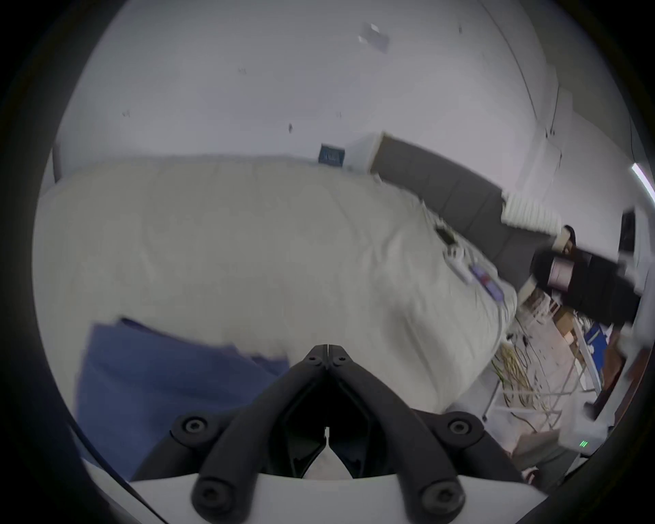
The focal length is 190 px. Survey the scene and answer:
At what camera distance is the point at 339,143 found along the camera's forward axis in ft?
3.587

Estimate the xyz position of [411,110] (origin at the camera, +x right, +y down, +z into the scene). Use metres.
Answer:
(0.627, -1.140, 1.060)

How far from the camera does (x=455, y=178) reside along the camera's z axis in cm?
69.1

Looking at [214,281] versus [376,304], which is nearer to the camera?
[214,281]

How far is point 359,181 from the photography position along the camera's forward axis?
93.4 cm

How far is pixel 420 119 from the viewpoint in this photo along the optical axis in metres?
1.137

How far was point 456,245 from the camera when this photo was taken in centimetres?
65.7

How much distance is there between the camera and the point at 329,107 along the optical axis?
2.965 feet

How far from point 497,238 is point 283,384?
0.826m

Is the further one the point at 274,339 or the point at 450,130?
the point at 450,130

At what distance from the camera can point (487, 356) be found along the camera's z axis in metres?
0.302

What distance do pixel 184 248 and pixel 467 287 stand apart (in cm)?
70.9

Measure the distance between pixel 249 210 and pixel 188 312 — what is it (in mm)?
277

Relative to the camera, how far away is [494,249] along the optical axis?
55.9 cm

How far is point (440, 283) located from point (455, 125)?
1.812m

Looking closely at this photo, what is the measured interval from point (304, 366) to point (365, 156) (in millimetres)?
1427

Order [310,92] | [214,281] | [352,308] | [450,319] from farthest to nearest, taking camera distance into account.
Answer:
[310,92], [450,319], [352,308], [214,281]

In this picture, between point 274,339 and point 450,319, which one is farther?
point 450,319

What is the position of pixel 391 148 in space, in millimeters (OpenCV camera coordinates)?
(389, -696, 1010)

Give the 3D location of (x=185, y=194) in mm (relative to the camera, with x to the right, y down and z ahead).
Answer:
(-348, -166, 369)

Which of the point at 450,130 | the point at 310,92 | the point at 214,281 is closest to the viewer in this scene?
the point at 214,281

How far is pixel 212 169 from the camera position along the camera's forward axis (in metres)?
0.541

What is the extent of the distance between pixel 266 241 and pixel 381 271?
0.239m
